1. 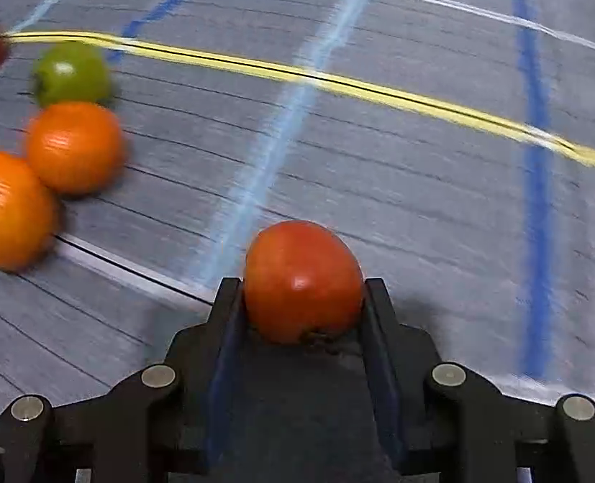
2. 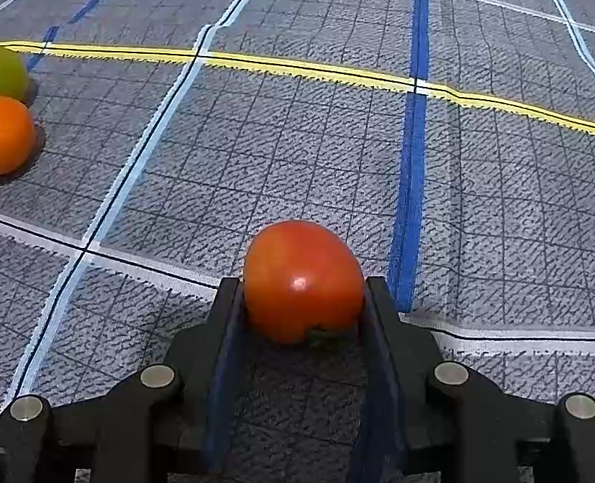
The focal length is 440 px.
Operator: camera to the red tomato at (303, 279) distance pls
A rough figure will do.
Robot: 105mm or so.
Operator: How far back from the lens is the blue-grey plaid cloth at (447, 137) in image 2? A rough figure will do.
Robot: I'd say 165mm.
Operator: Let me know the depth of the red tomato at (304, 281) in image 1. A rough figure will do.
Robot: Somewhere near 104mm.
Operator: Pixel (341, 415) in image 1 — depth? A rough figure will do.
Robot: It's 114mm away.
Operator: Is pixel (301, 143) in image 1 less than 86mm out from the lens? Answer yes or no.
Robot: No
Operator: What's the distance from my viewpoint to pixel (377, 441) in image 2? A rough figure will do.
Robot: Roughly 109mm.
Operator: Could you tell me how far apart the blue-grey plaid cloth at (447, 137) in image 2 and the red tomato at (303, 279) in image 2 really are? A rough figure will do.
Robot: Around 97mm, point to point.
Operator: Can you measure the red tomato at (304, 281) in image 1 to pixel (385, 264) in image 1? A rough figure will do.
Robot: My estimate is 43mm.
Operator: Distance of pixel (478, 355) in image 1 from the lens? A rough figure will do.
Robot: It's roughly 121mm from the lens.
